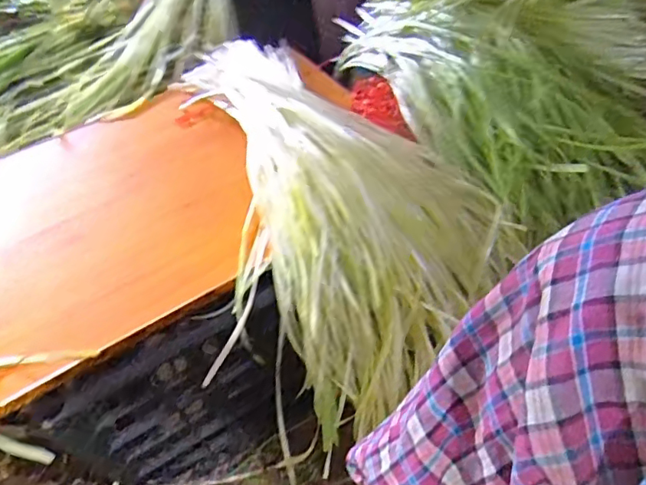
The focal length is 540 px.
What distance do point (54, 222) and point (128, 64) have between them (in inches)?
13.09

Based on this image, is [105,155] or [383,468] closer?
[383,468]

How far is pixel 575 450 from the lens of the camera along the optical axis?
0.586ft

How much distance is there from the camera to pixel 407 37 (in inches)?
29.71

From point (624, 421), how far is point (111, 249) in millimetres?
607

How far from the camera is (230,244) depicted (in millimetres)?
630

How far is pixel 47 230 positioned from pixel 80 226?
41mm

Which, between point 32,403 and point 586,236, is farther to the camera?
point 32,403

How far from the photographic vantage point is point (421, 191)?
0.624 m

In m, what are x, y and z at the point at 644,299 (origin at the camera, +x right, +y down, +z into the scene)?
(0.101, 0.018, 0.164)

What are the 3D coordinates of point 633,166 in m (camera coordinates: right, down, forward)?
(0.334, -0.081, 0.562)

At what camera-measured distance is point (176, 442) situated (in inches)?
27.50

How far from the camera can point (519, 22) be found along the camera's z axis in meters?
0.671

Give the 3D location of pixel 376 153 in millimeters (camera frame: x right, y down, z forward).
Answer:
(65, -107, 643)

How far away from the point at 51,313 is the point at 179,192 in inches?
8.04

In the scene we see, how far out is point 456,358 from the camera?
9.71 inches

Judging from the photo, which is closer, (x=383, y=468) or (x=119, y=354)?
(x=383, y=468)

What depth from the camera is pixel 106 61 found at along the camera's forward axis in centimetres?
90.5

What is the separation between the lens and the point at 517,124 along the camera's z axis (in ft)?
1.991

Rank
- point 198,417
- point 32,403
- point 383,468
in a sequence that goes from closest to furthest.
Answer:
point 383,468 → point 32,403 → point 198,417

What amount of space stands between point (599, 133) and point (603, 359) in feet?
1.571

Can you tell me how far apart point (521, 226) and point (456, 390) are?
1.287ft

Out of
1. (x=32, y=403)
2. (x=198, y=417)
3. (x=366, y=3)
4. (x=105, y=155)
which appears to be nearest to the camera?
(x=32, y=403)
